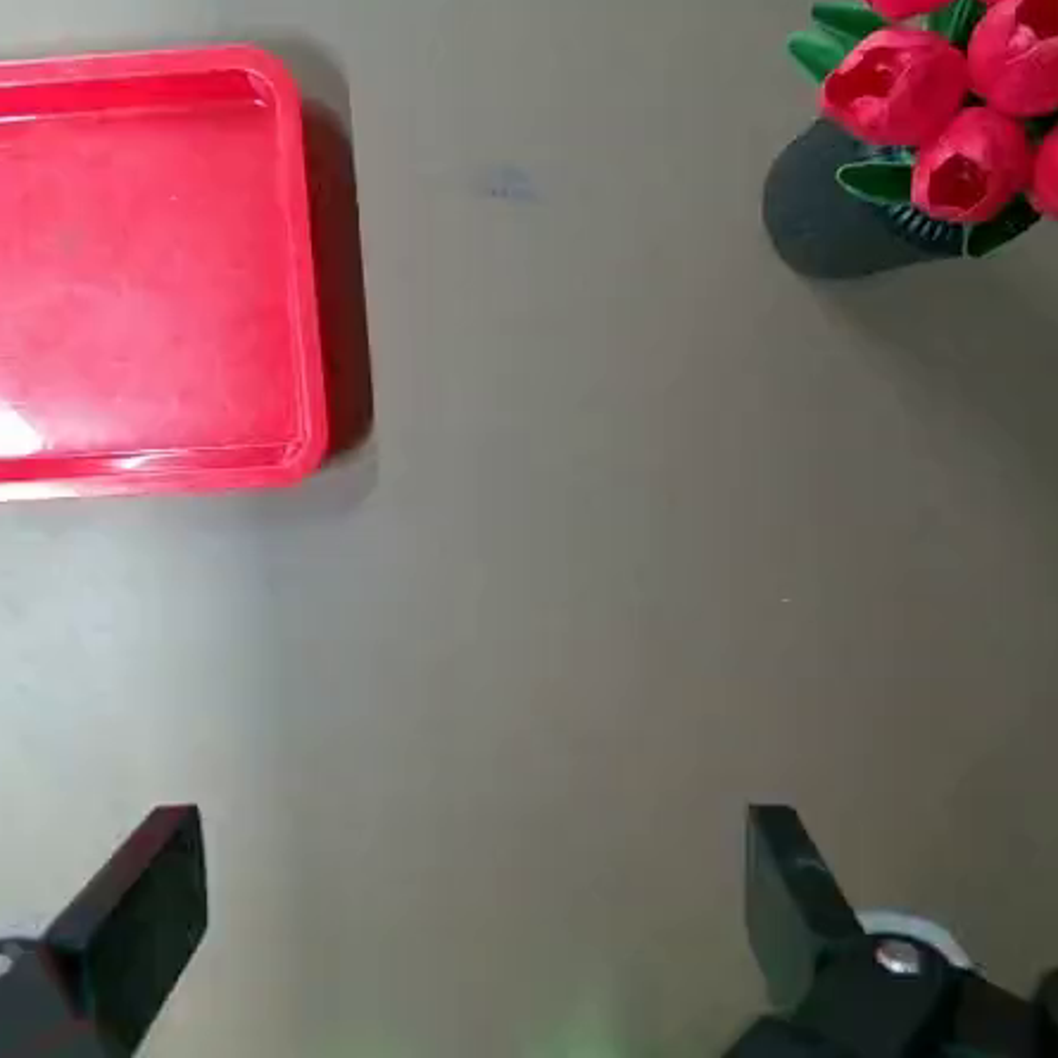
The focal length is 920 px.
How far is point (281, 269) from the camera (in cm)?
58.6
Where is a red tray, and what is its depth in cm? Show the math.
Location: (51, 260)
Edges: (31, 63), (61, 495)
Size in the image = √((61 − 31)² + (495 − 63)²) = 433 px
Real size ≈ 26.1 cm
Distance from the camera = focal length × real size ÷ size in the image = 920 × 26.1 ÷ 433 = 55.5 cm
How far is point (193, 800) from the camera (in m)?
0.651
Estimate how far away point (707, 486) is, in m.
0.603
